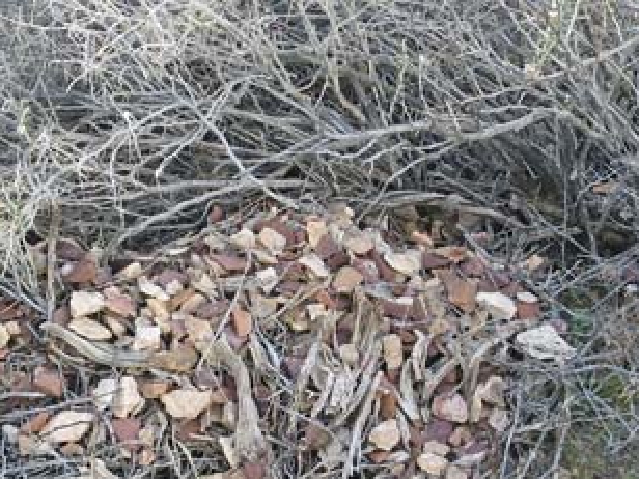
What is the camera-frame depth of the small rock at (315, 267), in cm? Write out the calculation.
Opposite edges: (303, 253), (326, 278)
Actual span across the line of sight ≈ 7.5 cm
Span in the image = √((326 - 303)² + (278 - 253)²) = 34 px
Focal length ≈ 1260 px
Distance from the camera = focal length × actual span / span in the image = 1260 × 7.5 / 34 = 277.9 cm
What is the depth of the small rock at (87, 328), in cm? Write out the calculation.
Opposite edges: (70, 320), (112, 338)
Actual span across the line of sight ≈ 9.8 cm
Span in the image = √((112 - 70)² + (338 - 320)²) = 46 px
Distance from the camera = focal length × actual span / span in the image = 1260 × 9.8 / 46 = 268.4 cm
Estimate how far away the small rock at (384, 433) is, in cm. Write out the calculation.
Opposite edges: (368, 435), (401, 435)
Actual span across the line of sight ≈ 6.9 cm
Span in the image = 401 - 368 = 33 px
Distance from the camera = focal length × actual span / span in the image = 1260 × 6.9 / 33 = 263.5 cm
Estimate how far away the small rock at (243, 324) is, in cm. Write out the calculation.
Opposite edges: (242, 308), (242, 337)
Actual span across the line of sight ≈ 6.4 cm
Span in the image = 337 - 308 = 29 px
Distance from the camera = focal length × actual span / span in the image = 1260 × 6.4 / 29 = 278.1 cm
